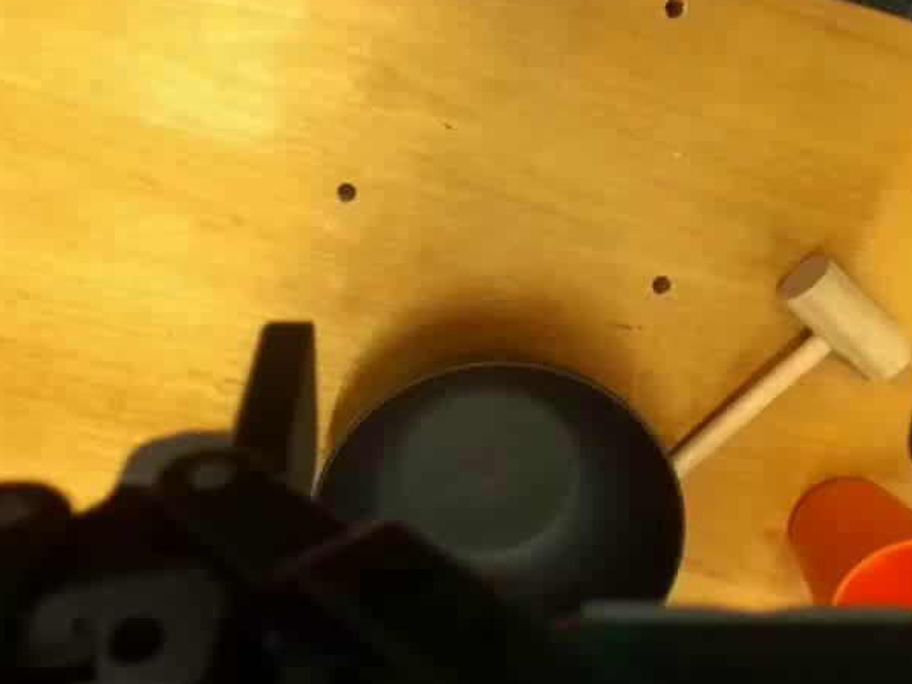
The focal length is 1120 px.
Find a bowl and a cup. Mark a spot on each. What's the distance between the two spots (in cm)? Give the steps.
Bowl: pixel (502, 469), depth: about 56.6 cm
Cup: pixel (891, 560), depth: about 54.1 cm
Offset in the image plane: about 18.9 cm
Depth offset = 56.6 - 54.1 = 2.5 cm
Distance = sqrt(offset in the image plane^2 + depth offset^2) = sqrt(18.9^2 + 2.5^2) = 19.1 cm
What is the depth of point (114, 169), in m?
0.53
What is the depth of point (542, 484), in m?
0.57
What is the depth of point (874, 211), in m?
0.53
